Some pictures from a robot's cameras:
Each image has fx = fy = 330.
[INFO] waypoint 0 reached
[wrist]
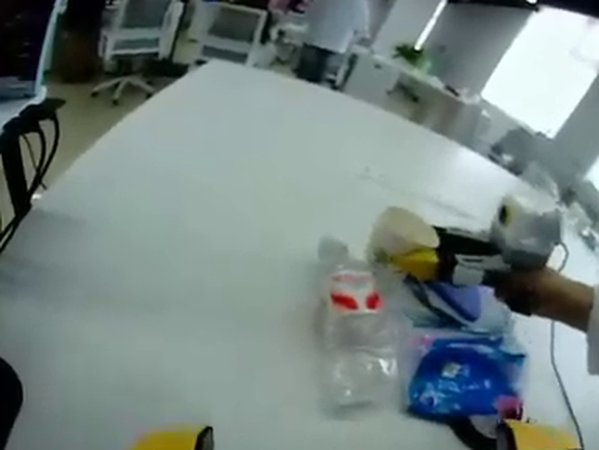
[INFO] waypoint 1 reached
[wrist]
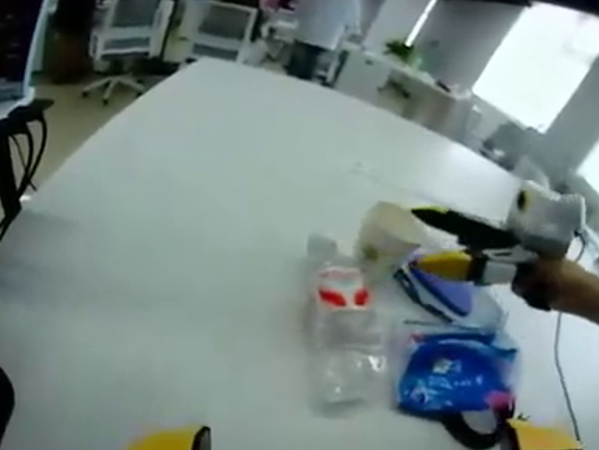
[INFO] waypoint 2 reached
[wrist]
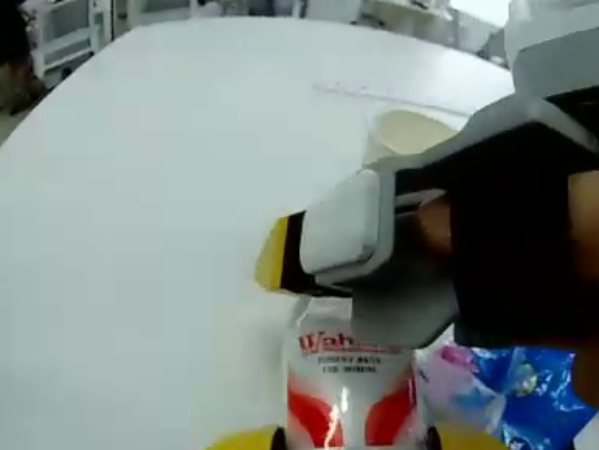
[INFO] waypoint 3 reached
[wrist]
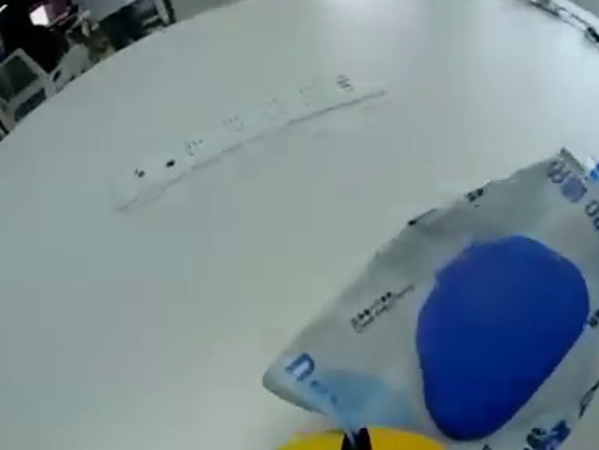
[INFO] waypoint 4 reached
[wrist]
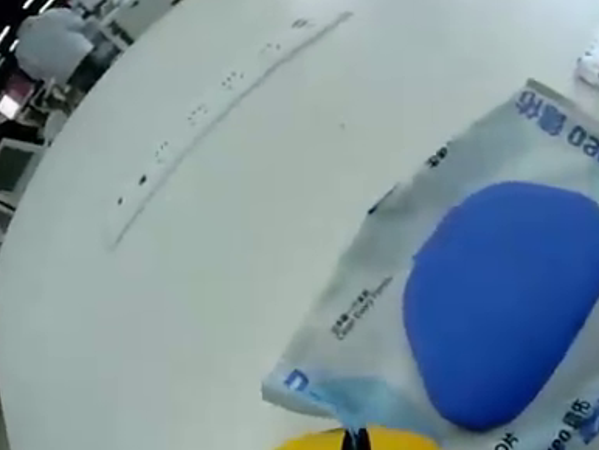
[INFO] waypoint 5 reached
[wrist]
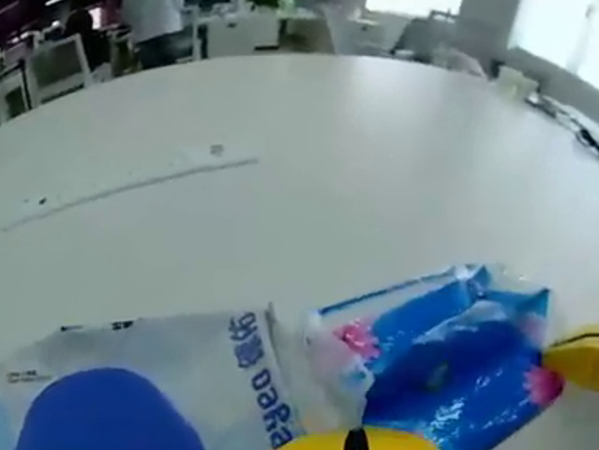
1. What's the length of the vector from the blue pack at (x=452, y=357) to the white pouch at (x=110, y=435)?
16.5 centimetres
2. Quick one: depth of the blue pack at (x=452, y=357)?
13.3 centimetres
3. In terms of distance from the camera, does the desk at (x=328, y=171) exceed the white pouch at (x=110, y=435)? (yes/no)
yes
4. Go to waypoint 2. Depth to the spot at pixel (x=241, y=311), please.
17.6 centimetres
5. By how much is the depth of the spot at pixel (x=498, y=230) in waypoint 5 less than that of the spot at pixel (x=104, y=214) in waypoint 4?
3.8 centimetres
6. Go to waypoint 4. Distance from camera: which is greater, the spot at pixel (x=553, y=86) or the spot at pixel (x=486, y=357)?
the spot at pixel (x=553, y=86)
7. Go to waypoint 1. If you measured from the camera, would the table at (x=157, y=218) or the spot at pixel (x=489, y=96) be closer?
the table at (x=157, y=218)
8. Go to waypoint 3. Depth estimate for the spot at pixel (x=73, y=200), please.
30.9 centimetres
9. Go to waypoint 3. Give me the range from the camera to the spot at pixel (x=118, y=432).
16.4 centimetres
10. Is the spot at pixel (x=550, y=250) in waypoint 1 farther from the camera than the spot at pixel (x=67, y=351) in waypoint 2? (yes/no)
yes
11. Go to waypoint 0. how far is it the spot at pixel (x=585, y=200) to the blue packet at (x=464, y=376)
277.7 centimetres
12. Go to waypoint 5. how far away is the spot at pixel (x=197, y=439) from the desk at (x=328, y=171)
24.4 centimetres
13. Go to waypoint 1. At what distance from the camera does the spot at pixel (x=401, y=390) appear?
26.7 centimetres
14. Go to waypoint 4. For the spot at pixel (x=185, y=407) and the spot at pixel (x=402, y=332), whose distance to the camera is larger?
the spot at pixel (x=185, y=407)
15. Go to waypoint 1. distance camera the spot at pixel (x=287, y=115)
73.0 centimetres
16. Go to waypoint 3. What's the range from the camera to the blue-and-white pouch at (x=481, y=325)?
11.5 centimetres
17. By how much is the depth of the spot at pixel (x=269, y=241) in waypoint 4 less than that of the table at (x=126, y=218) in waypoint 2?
4.1 centimetres
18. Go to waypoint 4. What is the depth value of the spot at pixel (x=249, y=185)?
20.4 centimetres
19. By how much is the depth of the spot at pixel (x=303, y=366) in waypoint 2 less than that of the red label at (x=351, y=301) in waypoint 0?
17.6 centimetres
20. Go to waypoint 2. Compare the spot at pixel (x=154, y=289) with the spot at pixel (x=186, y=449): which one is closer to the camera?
the spot at pixel (x=186, y=449)
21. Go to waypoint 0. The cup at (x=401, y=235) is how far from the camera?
33.3 centimetres
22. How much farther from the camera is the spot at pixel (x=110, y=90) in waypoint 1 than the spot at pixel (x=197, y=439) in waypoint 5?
208.7 centimetres
